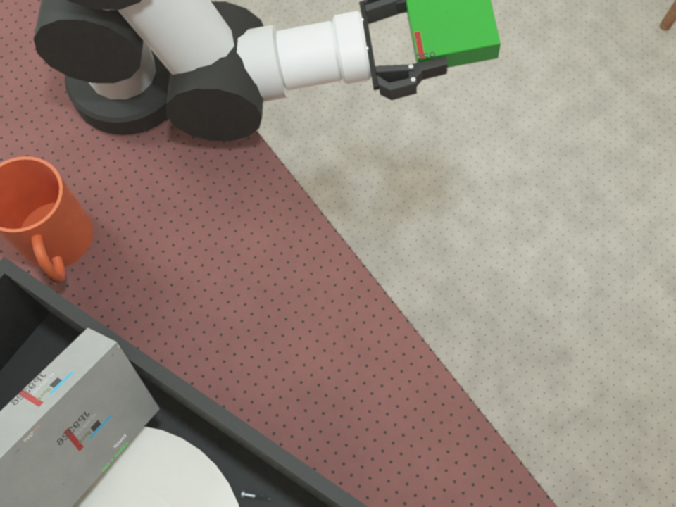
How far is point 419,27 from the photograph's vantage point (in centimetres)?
75.2

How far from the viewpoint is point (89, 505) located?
0.63 m

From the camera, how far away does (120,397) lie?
2.019 ft

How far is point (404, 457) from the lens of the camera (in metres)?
0.71

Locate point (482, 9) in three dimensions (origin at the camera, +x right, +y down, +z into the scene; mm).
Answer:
(150, -254, 748)

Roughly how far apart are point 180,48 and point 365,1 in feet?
0.68

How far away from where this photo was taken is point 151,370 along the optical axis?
24.33 inches

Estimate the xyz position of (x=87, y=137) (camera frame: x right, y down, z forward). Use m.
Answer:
(-0.292, -0.135, 0.840)

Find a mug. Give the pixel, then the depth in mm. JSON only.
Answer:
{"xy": [31, 205], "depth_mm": 789}

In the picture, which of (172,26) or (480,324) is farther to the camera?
(480,324)

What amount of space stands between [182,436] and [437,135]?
3.734ft

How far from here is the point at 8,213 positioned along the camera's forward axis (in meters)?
0.76

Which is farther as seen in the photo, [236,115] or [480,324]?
[480,324]

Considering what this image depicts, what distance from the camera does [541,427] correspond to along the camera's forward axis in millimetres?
1431

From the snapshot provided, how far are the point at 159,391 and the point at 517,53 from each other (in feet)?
4.50

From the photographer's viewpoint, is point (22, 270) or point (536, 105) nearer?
point (22, 270)

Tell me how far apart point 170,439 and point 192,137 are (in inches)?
14.14

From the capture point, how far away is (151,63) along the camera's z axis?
32.08 inches
